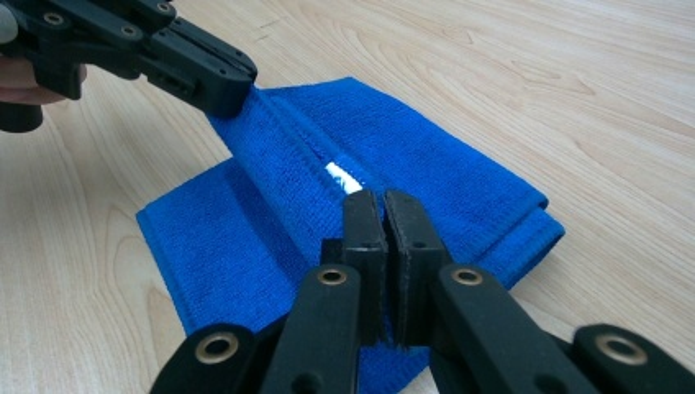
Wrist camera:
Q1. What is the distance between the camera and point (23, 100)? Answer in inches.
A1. Roughly 6.9 in.

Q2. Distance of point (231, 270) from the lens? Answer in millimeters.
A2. Roughly 160 mm.

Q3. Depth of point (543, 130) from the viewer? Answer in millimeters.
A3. Roughly 217 mm.

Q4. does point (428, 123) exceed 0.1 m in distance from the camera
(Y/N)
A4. Y.

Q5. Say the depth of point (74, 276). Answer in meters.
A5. Roughly 0.186 m.

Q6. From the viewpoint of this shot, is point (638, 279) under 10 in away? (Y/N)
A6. Y.

